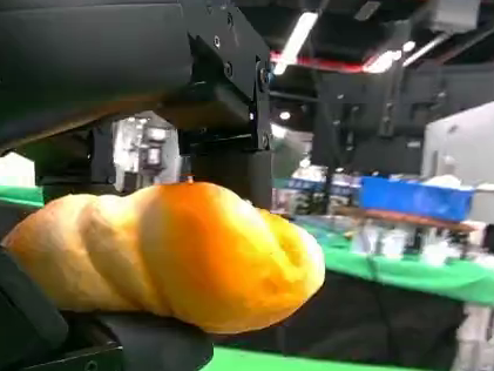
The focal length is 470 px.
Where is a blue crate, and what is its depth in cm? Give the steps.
Position in the image: (404, 196)
Endpoints: (360, 190), (469, 207)
Span in pixels = √((469 - 360)² + (207 - 190)²) = 110 px
True span ≈ 23.7 cm
Depth = focal length × true span / span in pixels = 470 × 23.7 / 110 = 101.3 cm
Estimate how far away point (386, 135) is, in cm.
230.8
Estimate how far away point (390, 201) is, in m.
1.031
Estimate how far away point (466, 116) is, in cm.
143.2
